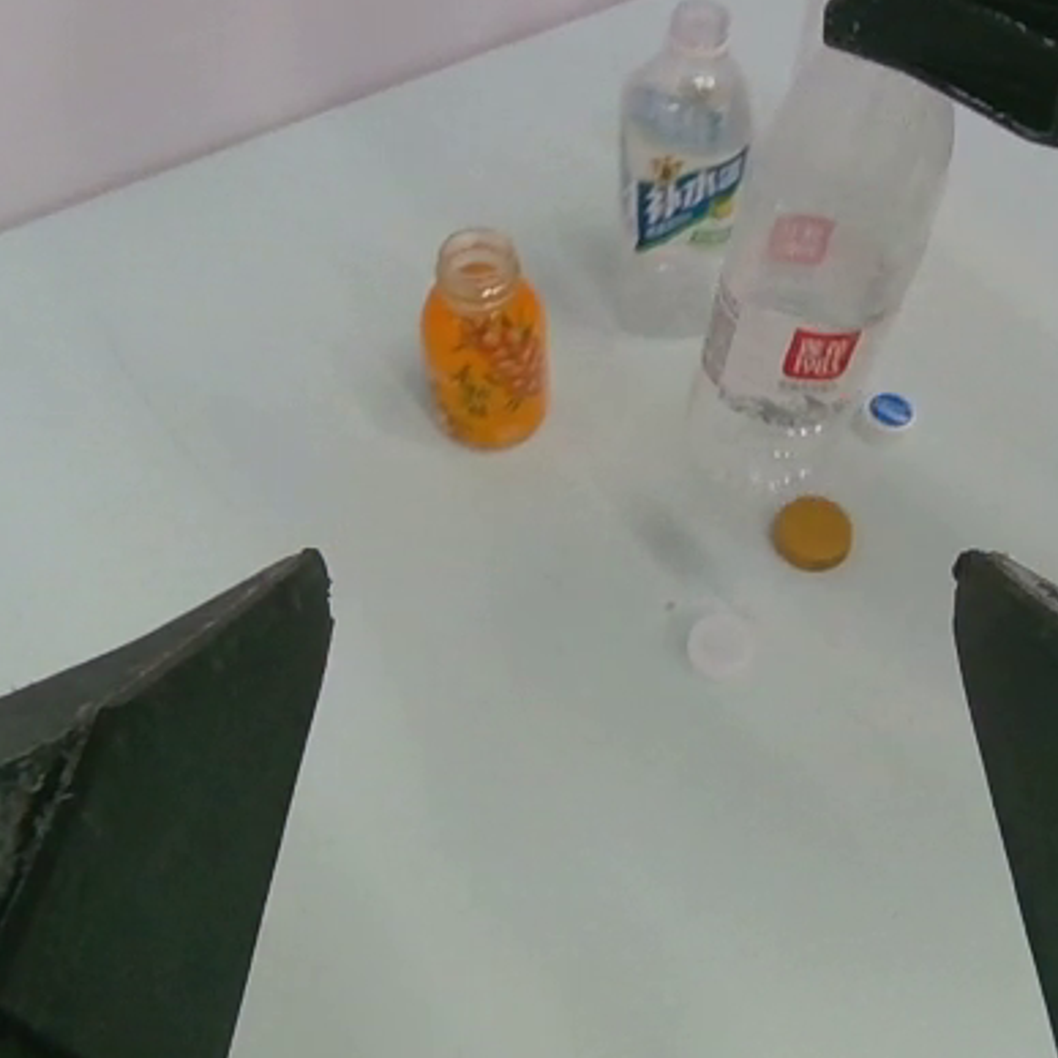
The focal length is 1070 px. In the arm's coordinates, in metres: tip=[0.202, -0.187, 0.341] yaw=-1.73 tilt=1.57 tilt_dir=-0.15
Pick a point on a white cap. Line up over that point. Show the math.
White cap: pixel (718, 642)
Going straight down, the gripper lands at: (598, 1041)
Offset right in the picture ≈ 0.051 m
Offset up in the picture ≈ 0.171 m
Picture right, in the arm's axes = (cos(yaw), sin(yaw)) = (cos(-1.73), sin(-1.73)) = (-0.159, -0.987)
Picture up, in the arm's axes = (-sin(yaw), cos(yaw)) = (0.987, -0.159)
Move = offset right × picture right + offset up × picture up = 0.051 × (-0.159, -0.987) + 0.171 × (0.987, -0.159) = (0.161, -0.078) m
Target = tip + move = (0.202, -0.187) + (0.161, -0.078) = (0.363, -0.265) m
Distance to move = √(0.161² + (-0.078)²) = 0.179 m
Lined up before the move (within 0.02 m)? 0.179 ≥ 0.02, so no
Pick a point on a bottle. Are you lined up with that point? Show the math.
Bottle: pixel (683, 102)
Going straight down, the gripper lands at: (598, 1041)
Offset right in the picture ≈ 0.026 m
Offset up in the picture ≈ 0.376 m
Picture right, in the arm's axes = (cos(yaw), sin(yaw)) = (cos(-1.73), sin(-1.73)) = (-0.159, -0.987)
Picture up, in the arm's axes = (-sin(yaw), cos(yaw)) = (0.987, -0.159)
Move = offset right × picture right + offset up × picture up = 0.026 × (-0.159, -0.987) + 0.376 × (0.987, -0.159) = (0.367, -0.085) m
Target = tip + move = (0.202, -0.187) + (0.367, -0.085) = (0.569, -0.272) m
Distance to move = √(0.367² + (-0.085)²) = 0.377 m
Lined up (within 0.02 m)? 0.377 ≥ 0.02, so no
